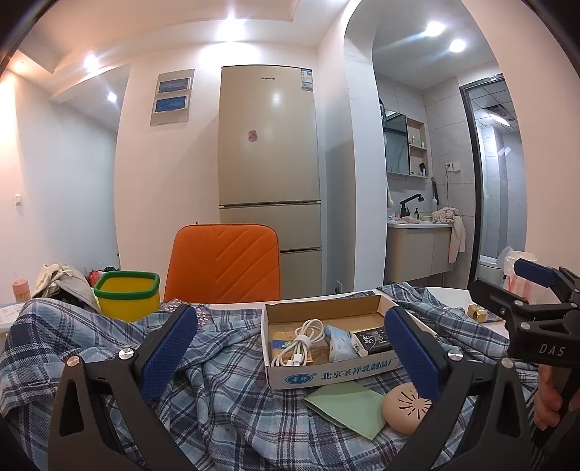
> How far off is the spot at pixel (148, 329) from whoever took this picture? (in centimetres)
Depth: 29.0 centimetres.
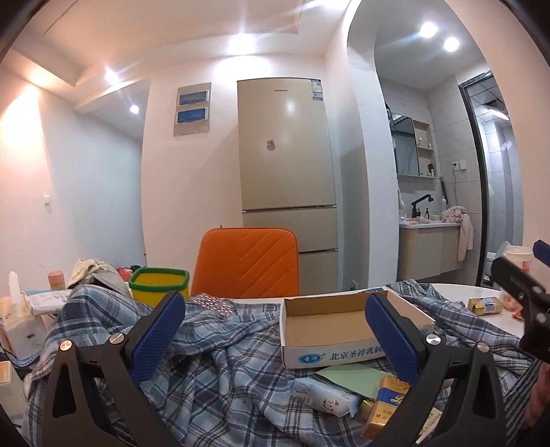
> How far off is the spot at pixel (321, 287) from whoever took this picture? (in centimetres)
Depth: 119.1 centimetres.
